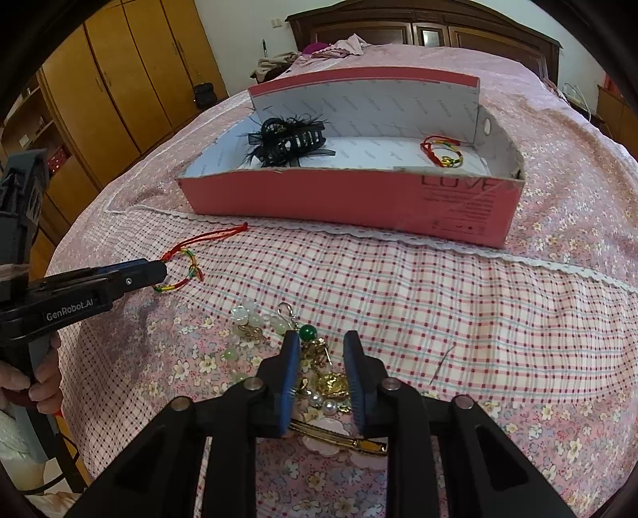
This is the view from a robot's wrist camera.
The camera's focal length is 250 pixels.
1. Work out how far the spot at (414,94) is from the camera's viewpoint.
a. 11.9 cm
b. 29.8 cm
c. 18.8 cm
c
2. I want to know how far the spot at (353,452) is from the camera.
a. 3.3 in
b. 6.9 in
a
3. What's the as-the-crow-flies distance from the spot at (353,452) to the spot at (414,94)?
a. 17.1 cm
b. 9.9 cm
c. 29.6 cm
c
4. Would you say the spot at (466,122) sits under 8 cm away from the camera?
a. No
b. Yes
a
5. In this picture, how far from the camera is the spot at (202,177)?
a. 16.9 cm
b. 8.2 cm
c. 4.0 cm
a
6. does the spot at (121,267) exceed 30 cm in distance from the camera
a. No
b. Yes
a
